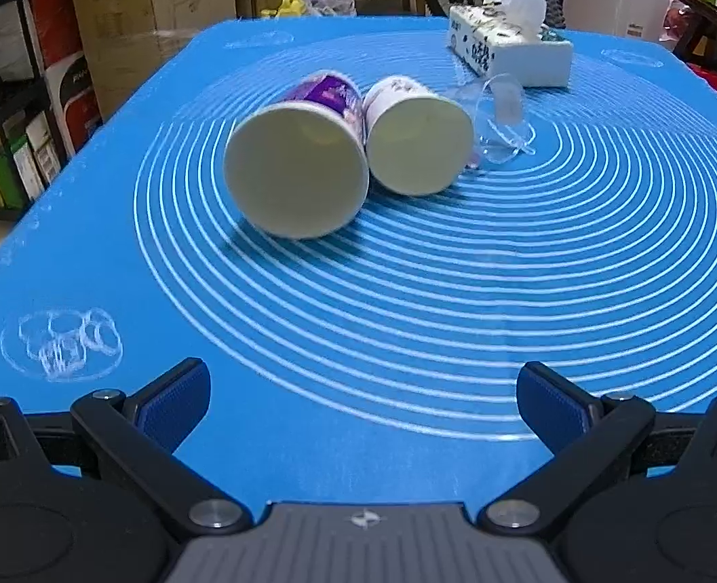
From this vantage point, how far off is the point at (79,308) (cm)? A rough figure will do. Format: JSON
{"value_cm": 26}

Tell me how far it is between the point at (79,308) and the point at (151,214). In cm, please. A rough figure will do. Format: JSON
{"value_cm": 9}

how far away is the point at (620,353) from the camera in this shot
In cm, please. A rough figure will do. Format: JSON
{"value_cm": 23}

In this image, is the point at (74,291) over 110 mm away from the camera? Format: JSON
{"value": true}

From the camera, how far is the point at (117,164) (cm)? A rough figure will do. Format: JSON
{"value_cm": 37}

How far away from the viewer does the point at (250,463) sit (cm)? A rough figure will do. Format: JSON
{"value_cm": 20}

